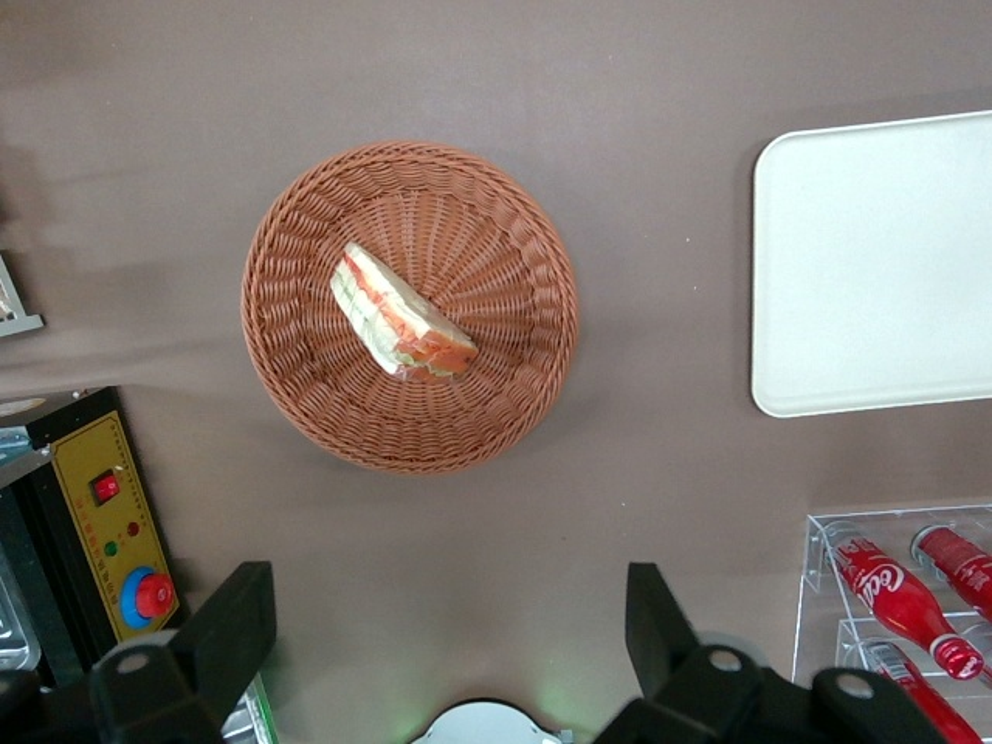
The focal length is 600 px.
### From the camera's point of view, which way should the gripper move to get away from the sandwich, right or left?
A: right
B: left
A

### If this photo were flipped left to right, which half would the part of the basket at pixel (296, 357) appear in, left or right?
A: left
B: right
B

